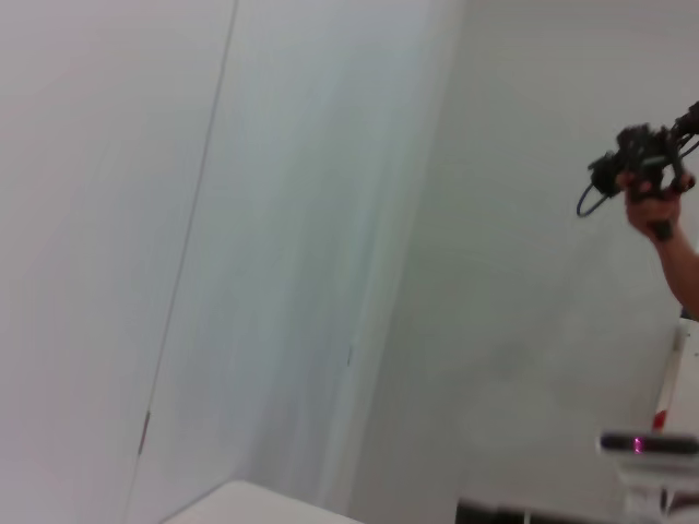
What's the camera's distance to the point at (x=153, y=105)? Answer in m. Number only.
0.543
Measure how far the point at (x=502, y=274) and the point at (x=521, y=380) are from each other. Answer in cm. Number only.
25.4
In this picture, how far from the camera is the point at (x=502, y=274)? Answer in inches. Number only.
61.7
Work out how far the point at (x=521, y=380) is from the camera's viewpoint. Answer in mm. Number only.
1574
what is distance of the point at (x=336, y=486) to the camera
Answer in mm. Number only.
1471
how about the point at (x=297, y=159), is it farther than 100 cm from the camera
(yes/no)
no
